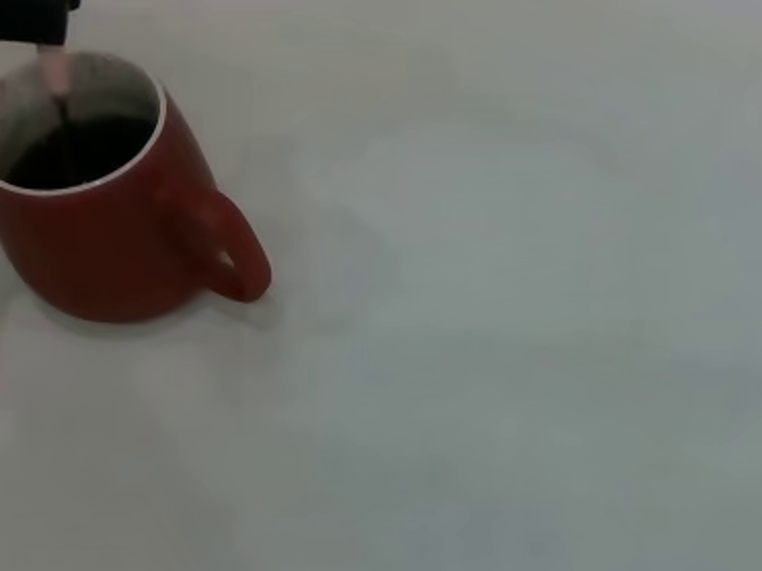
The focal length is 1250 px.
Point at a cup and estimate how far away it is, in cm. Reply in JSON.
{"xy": [109, 233], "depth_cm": 52.7}
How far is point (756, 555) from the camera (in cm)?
52.3
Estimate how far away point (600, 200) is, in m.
0.617
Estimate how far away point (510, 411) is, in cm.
55.7
